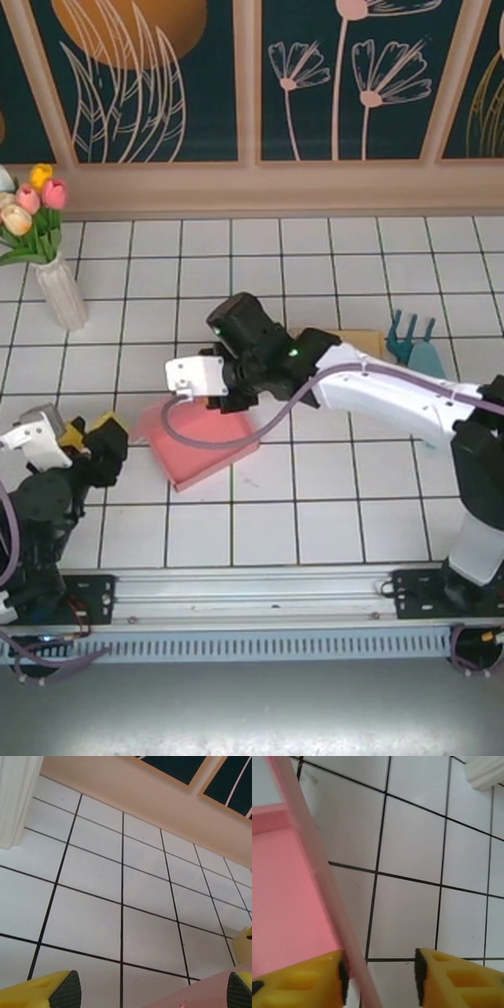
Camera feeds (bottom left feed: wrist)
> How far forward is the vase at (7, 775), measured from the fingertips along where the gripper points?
Around 251 millimetres to go.
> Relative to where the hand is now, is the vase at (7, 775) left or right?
Left, that's it.
